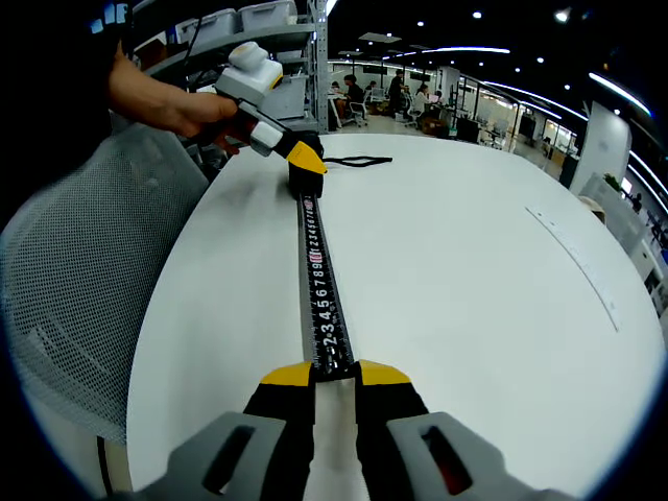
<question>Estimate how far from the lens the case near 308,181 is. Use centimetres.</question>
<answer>26.9 cm</answer>
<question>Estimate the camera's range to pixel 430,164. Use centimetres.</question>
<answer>40.5 cm</answer>
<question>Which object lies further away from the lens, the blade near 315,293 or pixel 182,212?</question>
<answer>Pixel 182,212</answer>
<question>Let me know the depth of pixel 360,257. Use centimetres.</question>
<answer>20.7 cm</answer>
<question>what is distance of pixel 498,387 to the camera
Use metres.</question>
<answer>0.108 m</answer>
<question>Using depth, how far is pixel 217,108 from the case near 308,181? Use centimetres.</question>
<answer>15.2 cm</answer>
